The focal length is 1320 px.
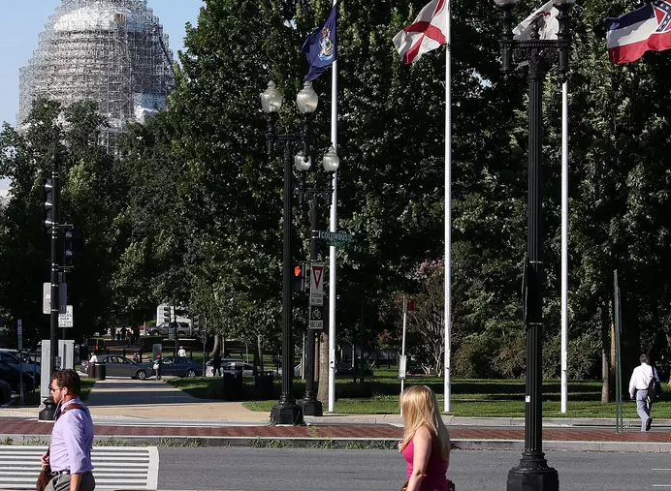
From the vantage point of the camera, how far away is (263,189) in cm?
3926

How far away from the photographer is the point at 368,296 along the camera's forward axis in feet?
135

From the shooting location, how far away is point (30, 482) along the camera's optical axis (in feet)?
57.3

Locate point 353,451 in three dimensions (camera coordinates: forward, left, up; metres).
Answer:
(22.42, -0.30, -3.52)

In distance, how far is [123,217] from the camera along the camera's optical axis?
74.5m

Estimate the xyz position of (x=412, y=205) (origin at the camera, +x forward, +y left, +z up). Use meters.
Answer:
(37.92, -2.22, 1.14)

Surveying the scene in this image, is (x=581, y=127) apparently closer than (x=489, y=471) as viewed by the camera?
No

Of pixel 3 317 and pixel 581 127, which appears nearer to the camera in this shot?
pixel 581 127

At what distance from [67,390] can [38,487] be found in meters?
0.72

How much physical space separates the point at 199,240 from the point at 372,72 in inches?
759

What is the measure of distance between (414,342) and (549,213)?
1313 inches

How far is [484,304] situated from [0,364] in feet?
59.7

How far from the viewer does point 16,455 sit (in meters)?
21.3

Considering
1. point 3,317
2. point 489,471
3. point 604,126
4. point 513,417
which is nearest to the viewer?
point 489,471

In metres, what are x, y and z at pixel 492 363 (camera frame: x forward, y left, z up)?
(66.72, -7.95, -6.00)

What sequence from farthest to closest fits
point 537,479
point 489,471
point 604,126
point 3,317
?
point 3,317
point 604,126
point 489,471
point 537,479

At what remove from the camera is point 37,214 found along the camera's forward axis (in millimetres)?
51393

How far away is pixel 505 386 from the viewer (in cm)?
5284

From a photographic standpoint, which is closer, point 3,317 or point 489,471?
point 489,471

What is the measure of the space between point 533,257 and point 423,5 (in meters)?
27.4

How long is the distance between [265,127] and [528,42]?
23.4 meters

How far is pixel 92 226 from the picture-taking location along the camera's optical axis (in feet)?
191

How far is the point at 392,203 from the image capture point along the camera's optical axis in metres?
38.8
